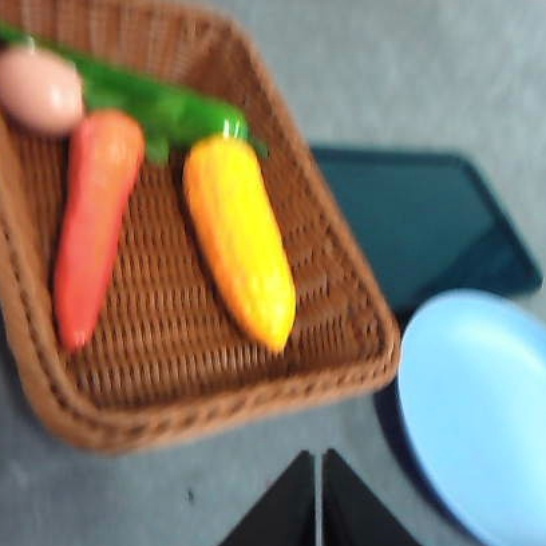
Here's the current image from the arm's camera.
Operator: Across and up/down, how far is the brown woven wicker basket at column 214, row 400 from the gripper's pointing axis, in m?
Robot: In gripper coordinates, pointing the fingers straight at the brown woven wicker basket at column 214, row 400 calls for a shift of 0.049 meters to the left and 0.060 meters down.
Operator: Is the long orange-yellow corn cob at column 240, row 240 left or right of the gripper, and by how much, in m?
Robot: Roughly 0.047 meters to the left for the long orange-yellow corn cob at column 240, row 240.
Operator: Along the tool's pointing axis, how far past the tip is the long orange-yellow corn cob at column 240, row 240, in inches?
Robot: 9.4 inches along the approach axis.
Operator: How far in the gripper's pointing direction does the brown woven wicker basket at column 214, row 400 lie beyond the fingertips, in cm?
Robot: The brown woven wicker basket at column 214, row 400 is 14.2 centimeters ahead.
